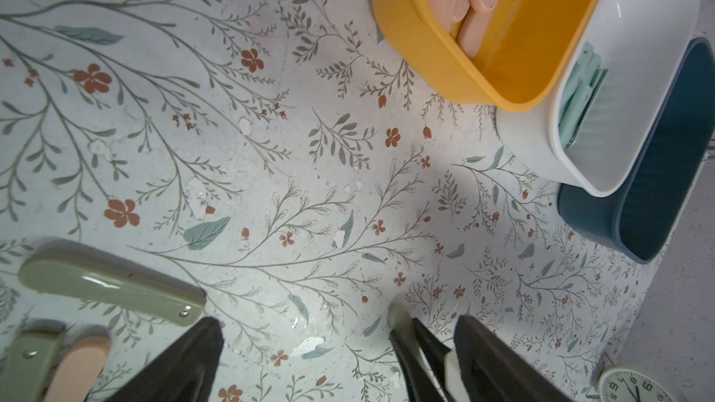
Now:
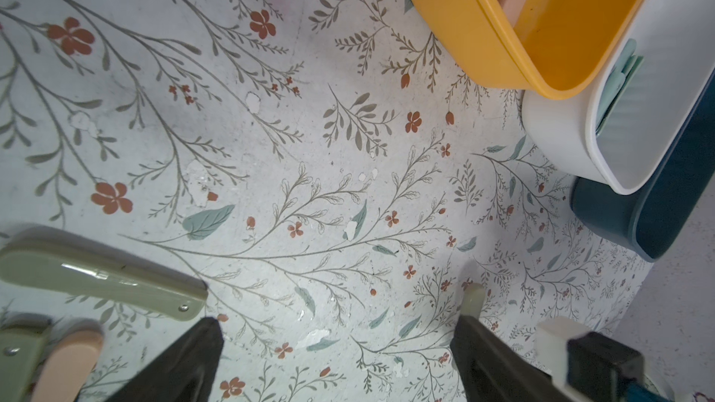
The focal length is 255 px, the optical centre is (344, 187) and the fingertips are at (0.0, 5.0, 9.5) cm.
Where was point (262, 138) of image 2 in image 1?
[254, 156]
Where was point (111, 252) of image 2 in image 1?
[120, 262]
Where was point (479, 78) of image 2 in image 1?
[449, 96]
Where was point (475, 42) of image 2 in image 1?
[439, 66]
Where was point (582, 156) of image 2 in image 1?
[553, 161]
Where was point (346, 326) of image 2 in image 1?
[339, 333]
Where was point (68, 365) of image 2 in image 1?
[78, 367]
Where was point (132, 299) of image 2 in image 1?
[138, 305]
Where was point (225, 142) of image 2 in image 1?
[221, 161]
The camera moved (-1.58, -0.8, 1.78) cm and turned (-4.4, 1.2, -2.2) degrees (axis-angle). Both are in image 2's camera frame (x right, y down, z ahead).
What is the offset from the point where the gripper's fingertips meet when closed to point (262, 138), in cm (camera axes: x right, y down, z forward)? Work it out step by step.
In image 1: (254, 156)
Lens distortion: small
With the camera's turn undone = (254, 156) rotated by (4.4, -1.2, 2.2) degrees = (248, 132)
Shift in x = 248 - 262 = -14 px
Pixels from centre = 248 - 344 = -96 px
Depth = (focal length * move right - pixels from centre * move ahead) / shift = (255 * (-1.58) - (-96) * 1.78) / (-14) = (-402.9 - (-170.88)) / (-14) = -232.02 / (-14) = 16.6 cm
Right of the camera ~ -5.3 cm
Down from the camera ~ -3.0 cm
From the fingertips = (right, down, depth) - fingertips = (-5.3, -3.0, 16.6) - (0.0, 5.0, 9.5) = (-5.3, -8.0, 7.1) cm
Would the fingertips close on that exact spot? no
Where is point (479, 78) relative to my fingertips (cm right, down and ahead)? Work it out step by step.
In image 1: (449, 96)
Lens distortion: small
With the camera's turn undone = (449, 96) rotated by (4.4, -1.2, 2.2) degrees = (450, 78)
Shift in x = 450 - 479 = -29 px
Pixels from centre = 450 - 344 = 106 px
Depth = (focal length * move right - pixels from centre * move ahead) / shift = (255 * (-1.58) - 106 * 1.78) / (-29) = (-402.9 - 188.68) / (-29) = -591.58 / (-29) = 20.4 cm
Right of the camera ~ 10.9 cm
Down from the camera ~ -8.3 cm
From the fingertips = (right, down, depth) - fingertips = (10.9, -8.3, 20.4) - (0.0, 5.0, 9.5) = (10.9, -13.3, 10.9) cm
Would the fingertips close on that exact spot? no
